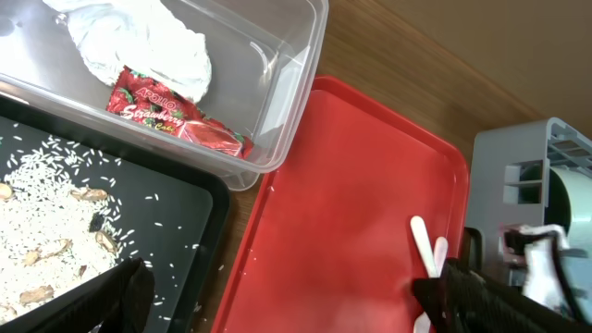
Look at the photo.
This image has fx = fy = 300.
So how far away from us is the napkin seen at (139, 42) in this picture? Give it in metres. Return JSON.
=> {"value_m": 0.267}
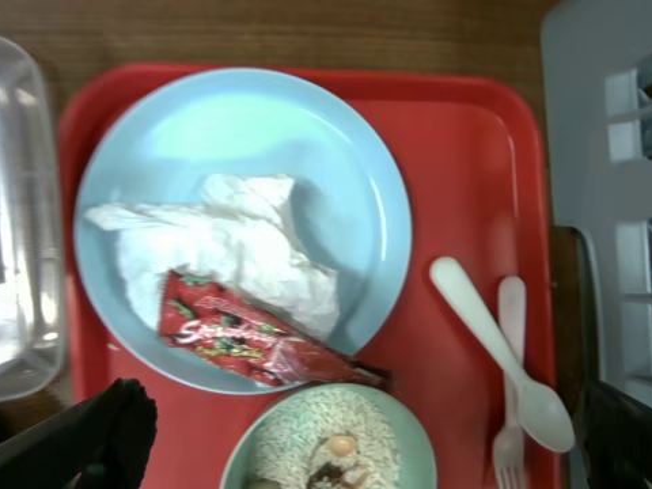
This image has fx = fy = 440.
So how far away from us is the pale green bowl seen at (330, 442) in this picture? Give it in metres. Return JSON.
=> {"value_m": 0.269}
